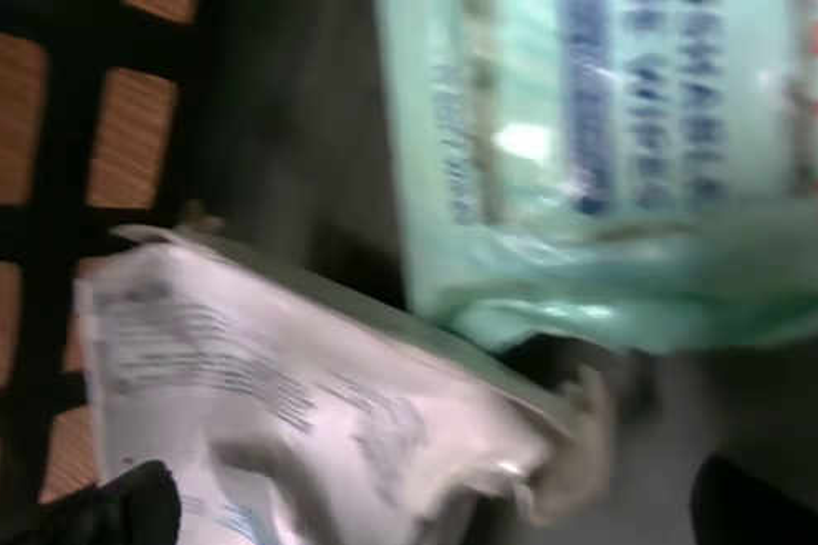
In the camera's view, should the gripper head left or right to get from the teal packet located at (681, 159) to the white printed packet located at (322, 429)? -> left
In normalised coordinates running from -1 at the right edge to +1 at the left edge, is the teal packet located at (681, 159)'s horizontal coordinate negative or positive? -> negative
